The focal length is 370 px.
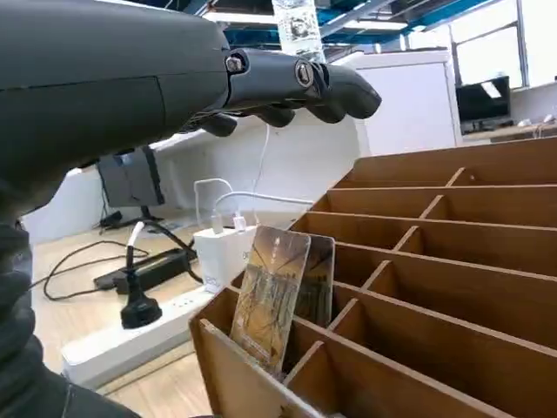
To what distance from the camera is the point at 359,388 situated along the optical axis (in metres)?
0.14

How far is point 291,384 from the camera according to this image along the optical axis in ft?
0.48

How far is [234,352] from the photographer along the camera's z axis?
178 mm

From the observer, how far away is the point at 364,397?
0.14m

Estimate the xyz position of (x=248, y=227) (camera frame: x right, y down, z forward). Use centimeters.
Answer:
(-3.1, 2.0, 39.4)

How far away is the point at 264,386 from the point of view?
15.5 centimetres

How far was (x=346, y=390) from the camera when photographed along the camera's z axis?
15.0 centimetres

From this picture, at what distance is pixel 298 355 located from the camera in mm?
172

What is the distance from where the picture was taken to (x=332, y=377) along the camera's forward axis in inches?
6.11

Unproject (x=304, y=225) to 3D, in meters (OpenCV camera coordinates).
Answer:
(0.018, 0.012, 0.262)

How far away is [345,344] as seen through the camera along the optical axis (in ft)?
0.47

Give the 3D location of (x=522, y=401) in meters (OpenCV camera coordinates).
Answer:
(0.075, 0.059, 0.112)
